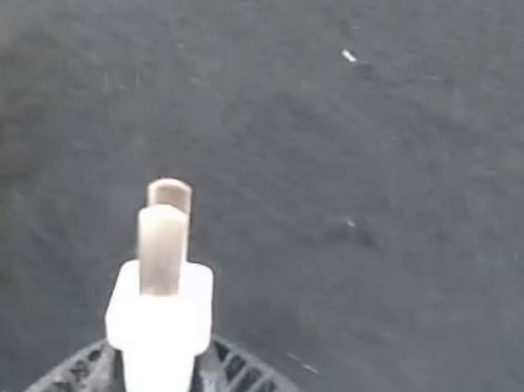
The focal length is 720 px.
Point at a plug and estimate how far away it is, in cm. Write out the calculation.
Position in the image: (164, 291)
Endpoints: (109, 341), (209, 346)
Span in the image = sqrt((209 - 109)**2 + (346 - 341)**2) = 100 px
Real span ~ 1.5 cm
Depth = focal length * real span / span in the image = 720 * 1.5 / 100 = 10.8 cm
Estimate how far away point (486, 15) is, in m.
0.198
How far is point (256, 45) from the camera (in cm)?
18.0
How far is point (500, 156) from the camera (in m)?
0.192
